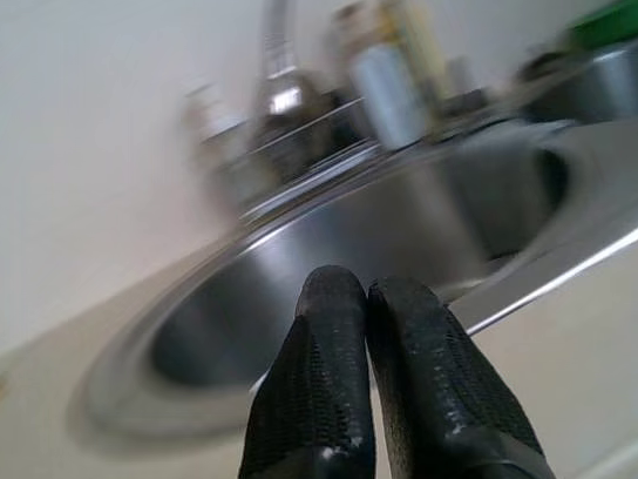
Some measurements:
The point at (248, 123) vs the point at (396, 285), which is nearer the lens? Answer: the point at (396, 285)
Taking the point at (428, 211) as the reference, how far behind it is the point at (332, 41) in depth in mm? Answer: 90 millimetres
How far back from the lens is the point at (384, 130) in mm? Answer: 611 millimetres
Tell me how far it is between the point at (396, 285) and the point at (257, 179). I need it in mm. Answer: 525 millimetres
Not the pixel distance, the real one: how far is the point at (248, 123) from the point at (384, 130) in mm? Answer: 173 millimetres
